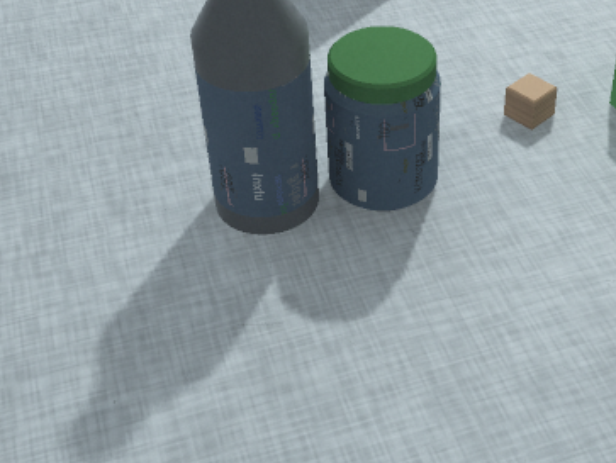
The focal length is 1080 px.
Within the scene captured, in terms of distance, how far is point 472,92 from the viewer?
0.789 meters

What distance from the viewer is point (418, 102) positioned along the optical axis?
64.3 cm

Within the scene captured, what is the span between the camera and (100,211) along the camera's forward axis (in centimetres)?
71.5

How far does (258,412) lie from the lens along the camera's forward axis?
58.9 centimetres

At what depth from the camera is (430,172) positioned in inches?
27.09

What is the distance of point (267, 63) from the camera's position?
23.71 inches

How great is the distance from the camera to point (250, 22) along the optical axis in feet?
1.953

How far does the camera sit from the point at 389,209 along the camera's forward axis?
0.691 meters
